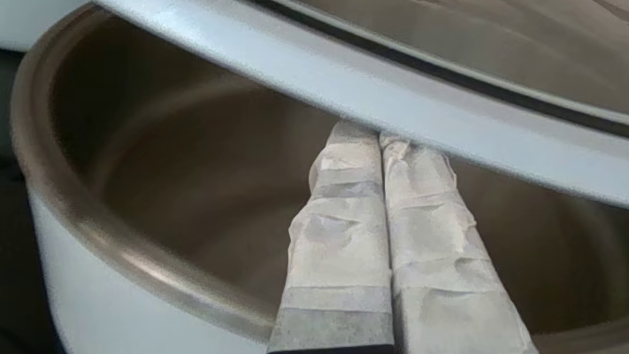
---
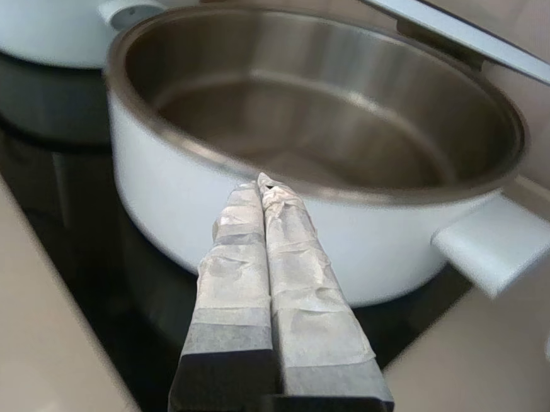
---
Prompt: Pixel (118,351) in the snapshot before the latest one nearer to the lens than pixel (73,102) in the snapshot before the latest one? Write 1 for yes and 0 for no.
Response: 1

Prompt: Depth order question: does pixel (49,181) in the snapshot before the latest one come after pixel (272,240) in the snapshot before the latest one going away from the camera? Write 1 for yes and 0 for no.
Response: 0

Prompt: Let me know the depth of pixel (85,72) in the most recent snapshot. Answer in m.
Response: 0.509

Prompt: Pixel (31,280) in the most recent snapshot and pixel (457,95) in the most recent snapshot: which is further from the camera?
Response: pixel (457,95) in the most recent snapshot

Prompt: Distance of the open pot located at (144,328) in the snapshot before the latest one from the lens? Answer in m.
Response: 0.182

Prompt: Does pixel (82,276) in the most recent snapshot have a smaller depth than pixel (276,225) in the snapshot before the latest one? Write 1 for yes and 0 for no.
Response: 1

